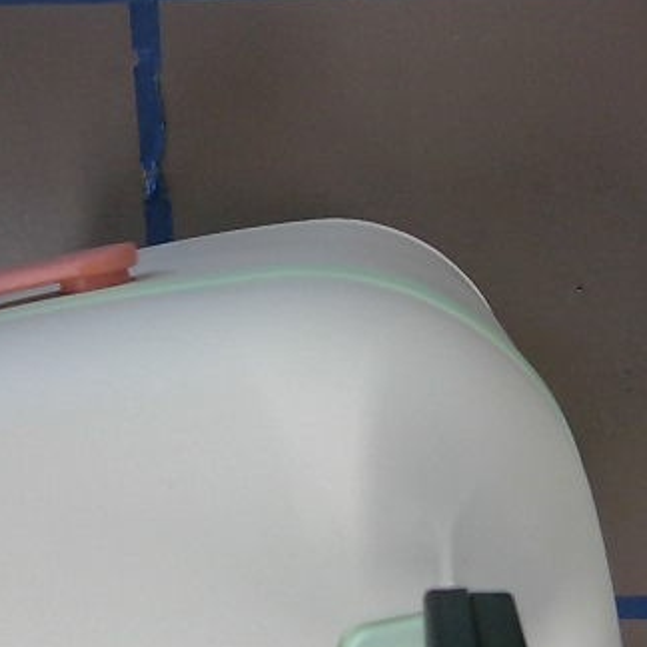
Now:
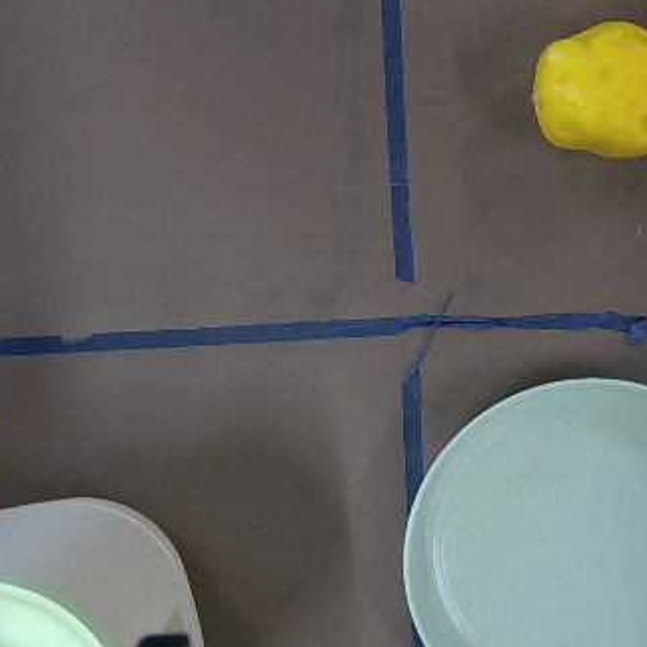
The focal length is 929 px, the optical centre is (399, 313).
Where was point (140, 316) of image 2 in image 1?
out of view
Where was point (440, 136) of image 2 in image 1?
out of view
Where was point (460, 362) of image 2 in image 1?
out of view
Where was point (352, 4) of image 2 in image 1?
out of view
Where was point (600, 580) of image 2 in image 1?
out of view
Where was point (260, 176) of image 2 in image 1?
out of view
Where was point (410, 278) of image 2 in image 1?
out of view
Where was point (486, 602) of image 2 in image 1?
out of view
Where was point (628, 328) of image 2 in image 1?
out of view
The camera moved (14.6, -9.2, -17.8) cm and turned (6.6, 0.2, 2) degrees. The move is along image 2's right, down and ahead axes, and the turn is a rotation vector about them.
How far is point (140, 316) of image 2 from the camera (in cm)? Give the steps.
Match in image 1: out of view, so can't triangulate
Depth by eye ≈ 50.4 cm
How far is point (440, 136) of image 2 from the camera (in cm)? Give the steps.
Match in image 1: out of view, so can't triangulate
Depth by eye ≈ 49.5 cm
